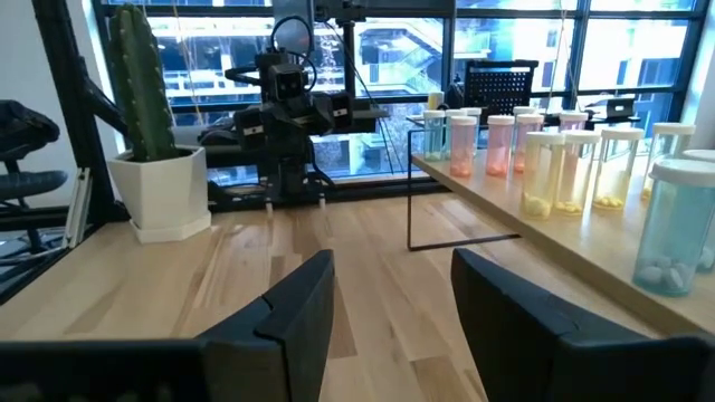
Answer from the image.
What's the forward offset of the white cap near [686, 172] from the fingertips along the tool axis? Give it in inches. around 3.1 inches
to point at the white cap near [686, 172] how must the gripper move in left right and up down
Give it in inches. right: 5.9 inches and up: 0.2 inches
